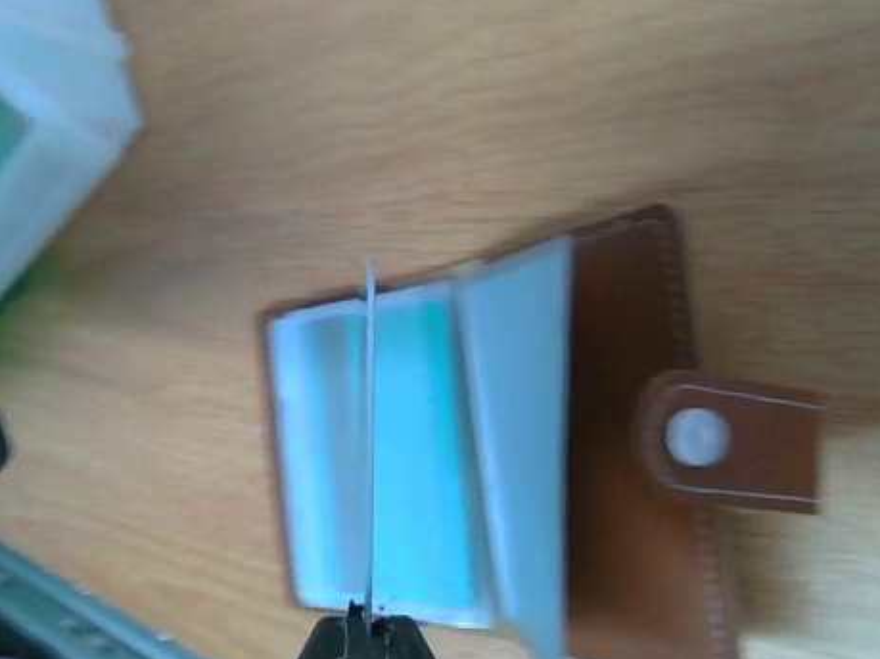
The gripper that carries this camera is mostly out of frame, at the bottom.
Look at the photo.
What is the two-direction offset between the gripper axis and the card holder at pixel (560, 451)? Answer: right: 4.7 cm / down: 2.1 cm
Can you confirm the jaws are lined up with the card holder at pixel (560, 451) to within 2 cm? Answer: no
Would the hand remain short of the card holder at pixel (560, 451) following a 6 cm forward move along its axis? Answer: yes
